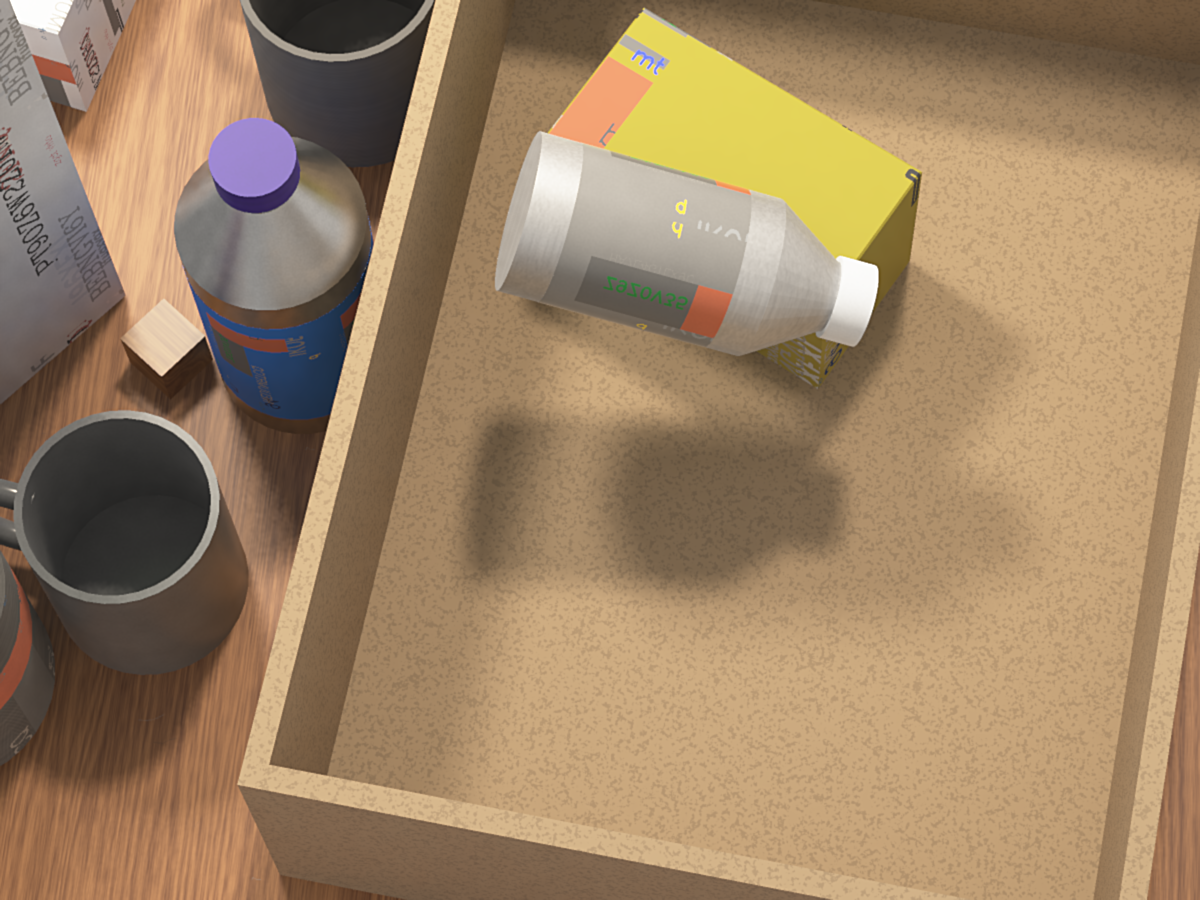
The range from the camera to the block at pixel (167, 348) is 1.27 m.
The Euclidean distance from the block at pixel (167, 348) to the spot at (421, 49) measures 0.15 m.
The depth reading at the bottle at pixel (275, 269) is 1.16 m.
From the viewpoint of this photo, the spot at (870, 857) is 1.20 m away.
